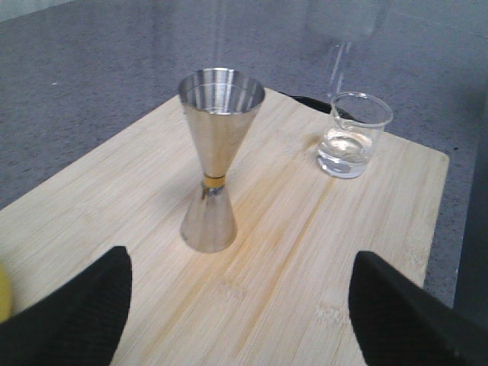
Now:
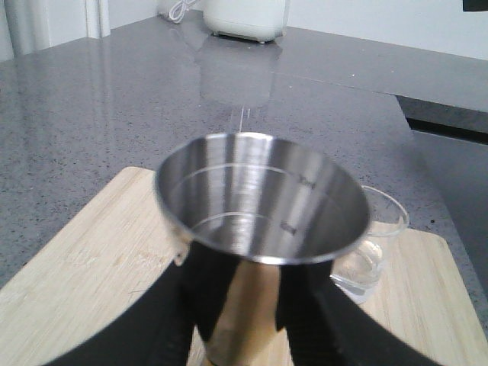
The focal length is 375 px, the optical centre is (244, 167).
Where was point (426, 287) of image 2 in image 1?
[409, 181]
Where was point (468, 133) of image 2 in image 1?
out of view
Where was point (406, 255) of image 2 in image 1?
[405, 160]
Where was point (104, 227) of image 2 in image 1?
hidden
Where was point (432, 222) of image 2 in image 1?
[455, 149]
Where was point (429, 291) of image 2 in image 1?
[409, 183]
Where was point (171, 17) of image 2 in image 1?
out of view
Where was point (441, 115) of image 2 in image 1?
out of view
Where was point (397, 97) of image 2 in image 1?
out of view
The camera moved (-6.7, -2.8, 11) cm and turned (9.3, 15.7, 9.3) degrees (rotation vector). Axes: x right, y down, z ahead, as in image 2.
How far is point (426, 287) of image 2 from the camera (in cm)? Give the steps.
Match in image 1: (409, 181)
Lens distortion: small
Without the rotation = (409, 181) rotated by (-9.3, -15.7, -9.3) degrees = (303, 222)
Disparity in x = 303 − 426 = -123 px
Pixels from centre = 303 − 244 = 59 px
Depth = (focal length × move right − pixels from centre × move ahead) / disparity = (375 × (-6.7) − 59 × 11) / (-123) = (-2512.5 − 649) / (-123) = -3161.5 / (-123) = 25.7 cm
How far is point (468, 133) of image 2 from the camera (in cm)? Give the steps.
Match in image 1: out of view, so can't triangulate
Depth ≈ 73.4 cm
